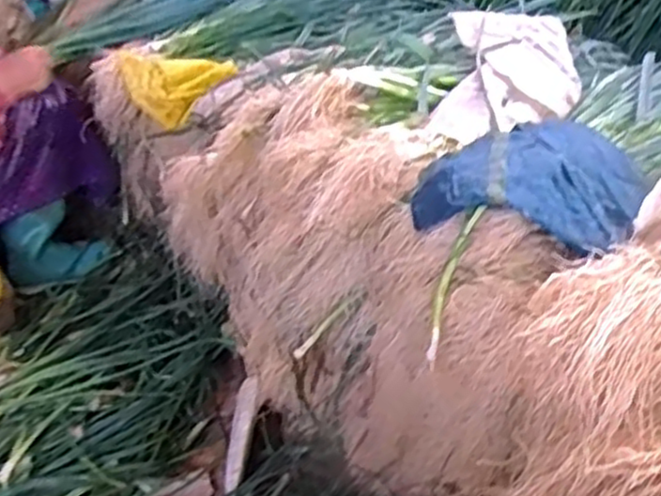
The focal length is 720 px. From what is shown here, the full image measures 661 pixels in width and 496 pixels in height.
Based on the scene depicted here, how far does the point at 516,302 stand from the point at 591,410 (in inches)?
6.45

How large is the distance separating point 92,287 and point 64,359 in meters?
0.29

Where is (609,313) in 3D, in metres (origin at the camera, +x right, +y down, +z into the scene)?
(0.223, 0.052, 0.551)

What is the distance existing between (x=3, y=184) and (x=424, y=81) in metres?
0.97

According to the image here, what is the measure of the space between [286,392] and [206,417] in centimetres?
17.6

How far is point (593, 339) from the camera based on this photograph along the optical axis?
1.801 ft

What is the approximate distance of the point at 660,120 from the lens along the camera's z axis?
0.84 meters

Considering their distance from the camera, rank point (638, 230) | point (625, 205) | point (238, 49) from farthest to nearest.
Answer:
1. point (238, 49)
2. point (625, 205)
3. point (638, 230)

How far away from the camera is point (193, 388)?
1.34 metres

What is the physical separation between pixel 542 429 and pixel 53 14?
1.83 metres

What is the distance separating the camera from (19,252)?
5.669 feet

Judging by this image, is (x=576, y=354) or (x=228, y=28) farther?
(x=228, y=28)

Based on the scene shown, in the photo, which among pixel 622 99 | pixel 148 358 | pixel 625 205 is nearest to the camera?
pixel 625 205

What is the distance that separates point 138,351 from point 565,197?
95.1 centimetres

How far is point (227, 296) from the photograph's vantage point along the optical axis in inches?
52.88

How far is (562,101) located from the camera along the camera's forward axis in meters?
1.02

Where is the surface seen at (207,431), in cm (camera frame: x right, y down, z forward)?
(-21.1, 32.8, 131.5)

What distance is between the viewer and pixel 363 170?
922 mm

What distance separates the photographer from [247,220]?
1.12 metres

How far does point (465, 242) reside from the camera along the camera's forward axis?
74.1cm

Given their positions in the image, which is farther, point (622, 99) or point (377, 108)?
point (377, 108)

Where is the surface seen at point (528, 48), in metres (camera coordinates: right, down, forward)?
(0.320, -0.319, 1.153)

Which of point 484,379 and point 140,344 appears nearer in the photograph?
point 484,379
